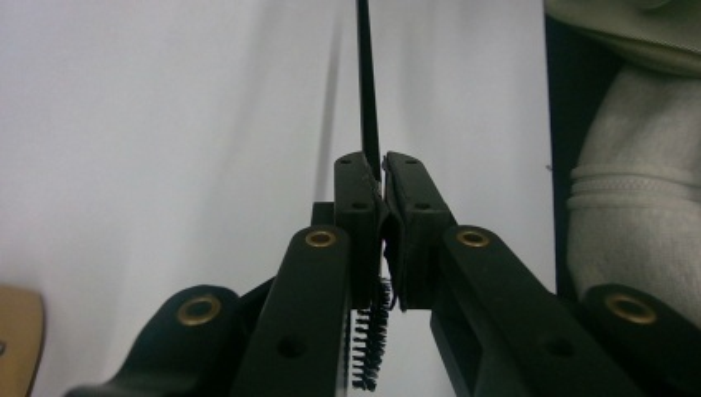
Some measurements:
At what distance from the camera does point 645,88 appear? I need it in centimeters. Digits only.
23.3
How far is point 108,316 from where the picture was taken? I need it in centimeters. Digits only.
18.5
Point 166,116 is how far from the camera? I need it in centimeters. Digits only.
21.4
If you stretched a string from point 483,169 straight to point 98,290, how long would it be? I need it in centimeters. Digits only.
21.7
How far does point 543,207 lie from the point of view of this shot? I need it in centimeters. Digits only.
19.0
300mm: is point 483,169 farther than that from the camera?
No.
